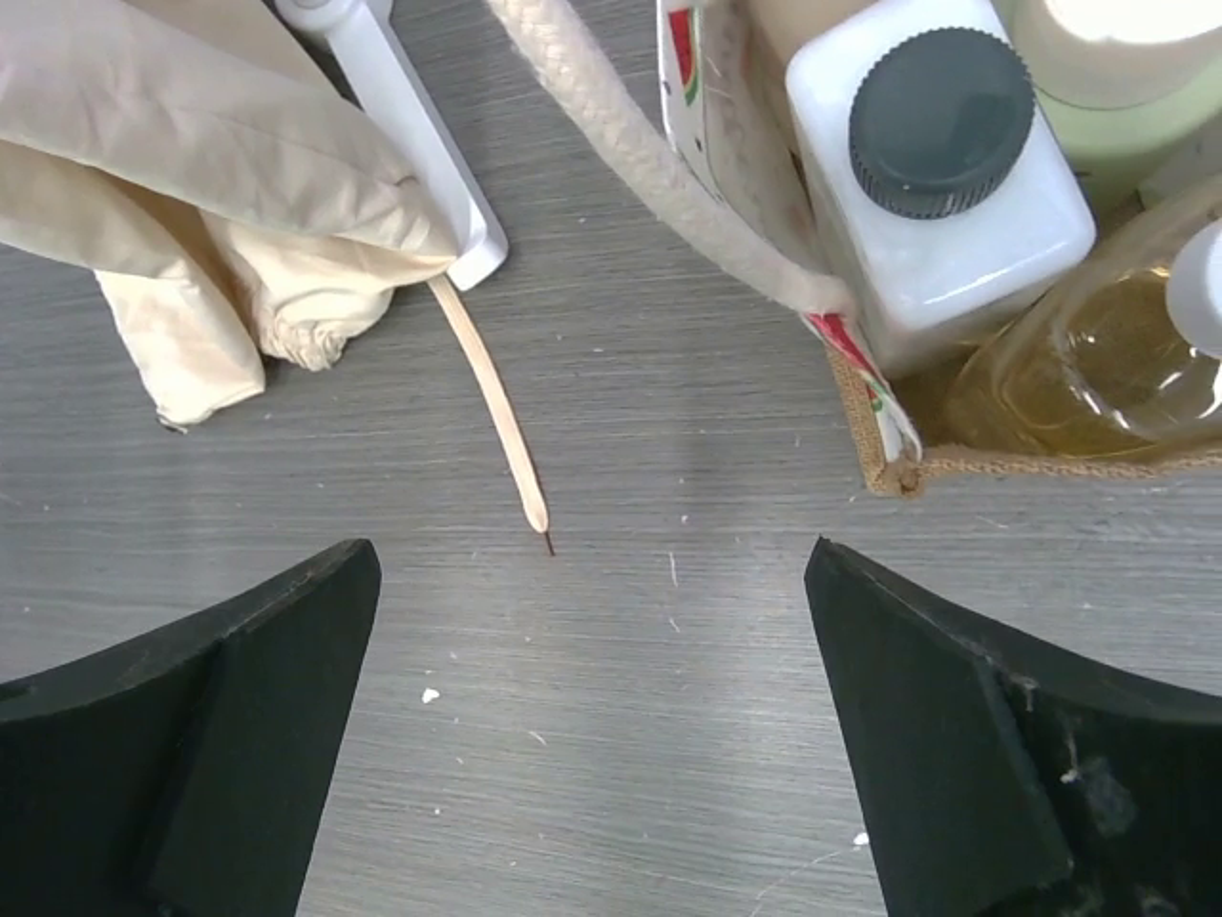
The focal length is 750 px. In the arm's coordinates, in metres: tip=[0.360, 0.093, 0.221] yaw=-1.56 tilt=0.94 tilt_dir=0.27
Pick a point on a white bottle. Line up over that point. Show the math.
White bottle: at (951, 214)
Going straight down, the gripper lands at: (741, 516)
Error right in the image ≈ 0.070 m
Error up in the image ≈ 0.073 m
Image right, in the arm's axes = (cos(yaw), sin(yaw)) = (cos(-1.56), sin(-1.56)) = (0.011, -1.000)
Image up, in the arm's axes = (-sin(yaw), cos(yaw)) = (1.000, 0.011)
Move = error right * image right + error up * image up = 0.070 * (0.011, -1.000) + 0.073 * (1.000, 0.011) = (0.074, -0.069) m
New position = tip + move = (0.360, 0.093) + (0.074, -0.069) = (0.434, 0.024) m
Length of the move = sqrt(0.074^2 + (-0.069)^2) = 0.101 m
Lined up before the move (within 0.02 m)? 0.101 >= 0.02, so no
